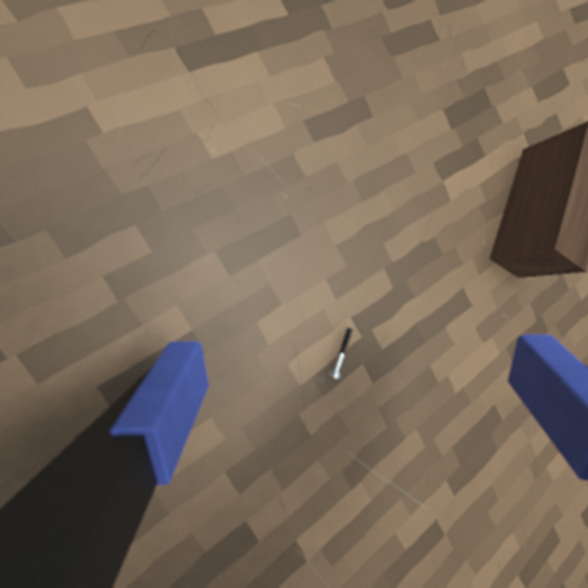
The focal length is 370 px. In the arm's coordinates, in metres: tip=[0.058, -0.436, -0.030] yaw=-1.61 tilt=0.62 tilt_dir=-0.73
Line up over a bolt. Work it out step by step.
Bolt: pixel (340, 354)
Going straight down, the gripper lands at: (293, 346)
Error right in the picture ≈ 0.019 m
Error up in the picture ≈ -0.004 m
Picture right, in the arm's axes = (cos(yaw), sin(yaw)) = (cos(-1.61), sin(-1.61)) = (-0.039, -0.999)
Picture up, in the arm's axes = (-sin(yaw), cos(yaw)) = (0.999, -0.039)
Move = error right × picture right + error up × picture up = 0.019 × (-0.039, -0.999) + (-0.004) × (0.999, -0.039) = (-0.005, -0.019) m
New position = tip + move = (0.058, -0.436) + (-0.005, -0.019) = (0.053, -0.455) m
Distance to move = √((-0.005)² + (-0.019)²) = 0.01965 m
Lined up to begin with (within 0.02 m)? 0.01965 < 0.02, so yes
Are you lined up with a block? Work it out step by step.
Block: pixel (555, 204)
Going straight down, the gripper lands at: (293, 346)
Error right in the picture ≈ 0.120 m
Error up in the picture ≈ 0.061 m
Picture right, in the arm's axes = (cos(yaw), sin(yaw)) = (cos(-1.61), sin(-1.61)) = (-0.039, -0.999)
Picture up, in the arm's axes = (-sin(yaw), cos(yaw)) = (0.999, -0.039)
Move = error right × picture right + error up × picture up = 0.120 × (-0.039, -0.999) + 0.061 × (0.999, -0.039) = (0.056, -0.122) m
New position = tip + move = (0.058, -0.436) + (0.056, -0.122) = (0.114, -0.558) m
Distance to move = √(0.056² + (-0.122)²) = 0.134 m
Lined up (within 0.02 m)? 0.134 ≥ 0.02, so no
